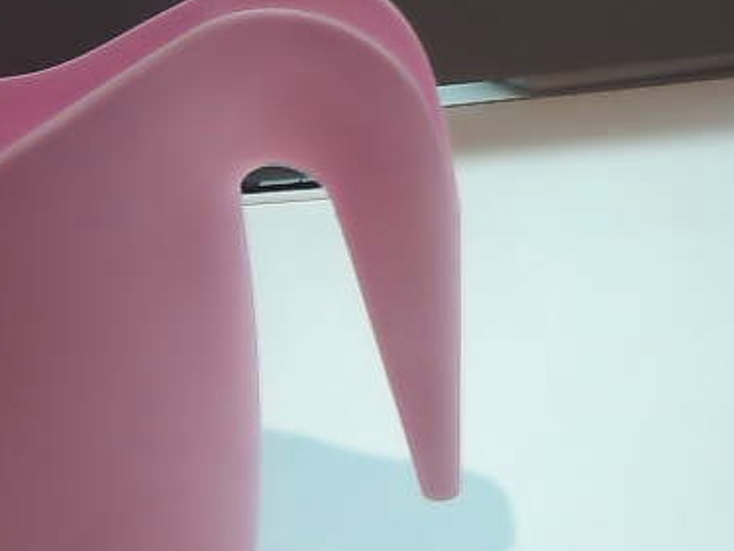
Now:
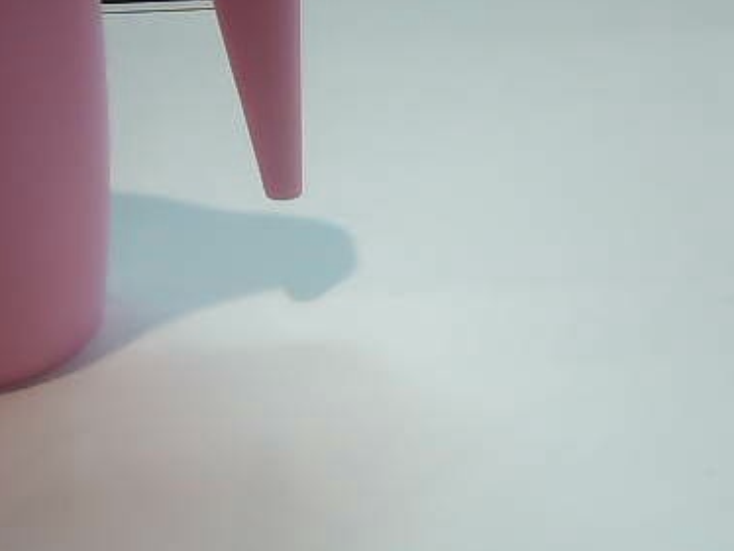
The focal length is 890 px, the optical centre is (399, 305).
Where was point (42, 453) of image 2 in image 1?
out of view
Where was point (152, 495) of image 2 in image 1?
out of view
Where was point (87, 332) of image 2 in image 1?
out of view
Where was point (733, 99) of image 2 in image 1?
out of view
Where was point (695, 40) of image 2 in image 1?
out of view
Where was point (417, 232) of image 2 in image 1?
[576, 491]
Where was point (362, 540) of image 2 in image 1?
out of view
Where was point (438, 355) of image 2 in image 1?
out of view
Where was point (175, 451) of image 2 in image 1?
out of view
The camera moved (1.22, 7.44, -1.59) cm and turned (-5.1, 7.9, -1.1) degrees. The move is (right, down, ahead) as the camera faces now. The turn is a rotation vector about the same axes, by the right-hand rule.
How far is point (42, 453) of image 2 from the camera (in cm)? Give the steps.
In image 1: out of view, so can't triangulate
Depth by eye ≈ 29.1 cm
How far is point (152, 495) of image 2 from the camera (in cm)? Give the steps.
In image 1: out of view, so can't triangulate
Depth by eye ≈ 27.4 cm
